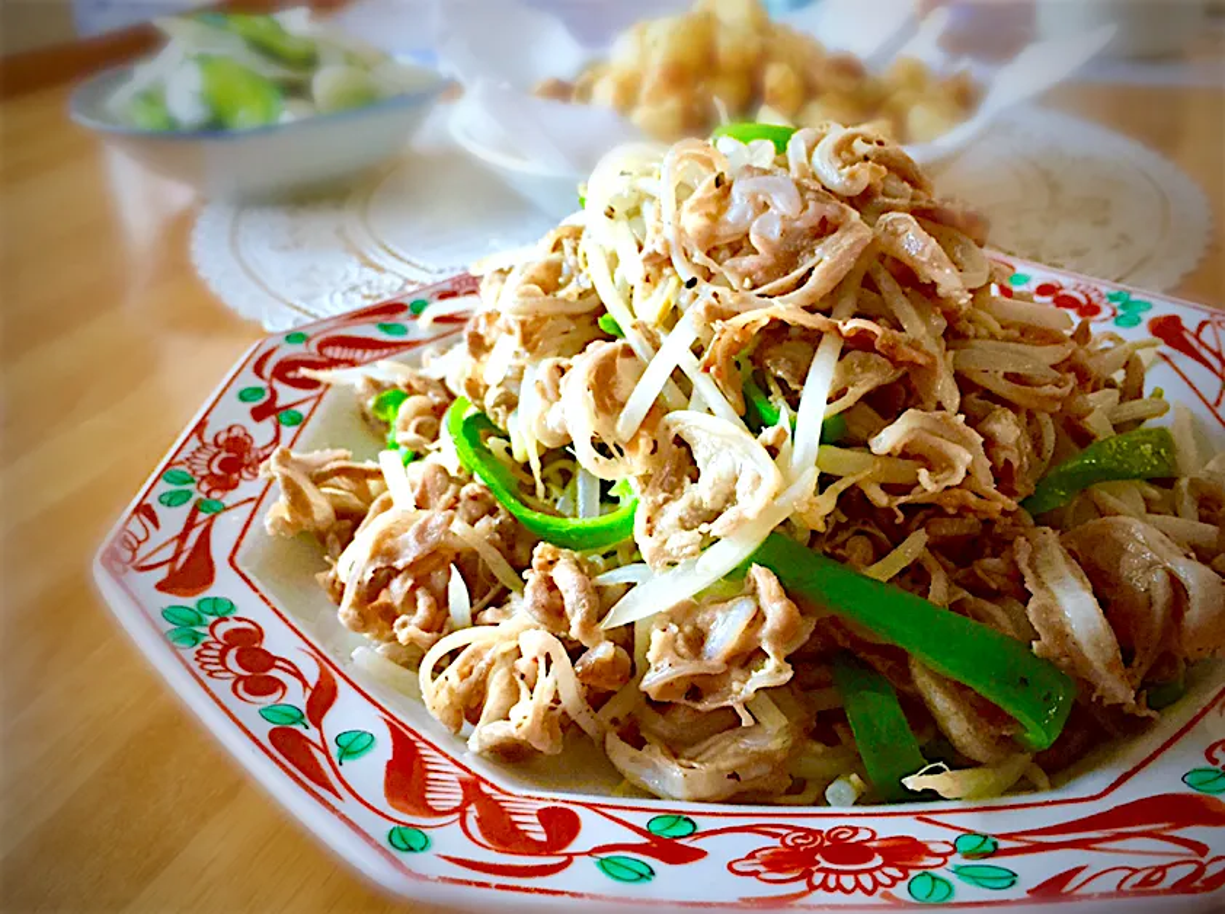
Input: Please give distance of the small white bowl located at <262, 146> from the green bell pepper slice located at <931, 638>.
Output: 31.2cm
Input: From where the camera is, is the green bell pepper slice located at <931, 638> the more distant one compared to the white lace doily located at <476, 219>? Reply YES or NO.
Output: NO
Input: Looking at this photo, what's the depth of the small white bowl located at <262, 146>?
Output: 54.7cm
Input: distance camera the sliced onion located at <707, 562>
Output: 33.4cm
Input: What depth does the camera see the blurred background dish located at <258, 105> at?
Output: 54.8cm
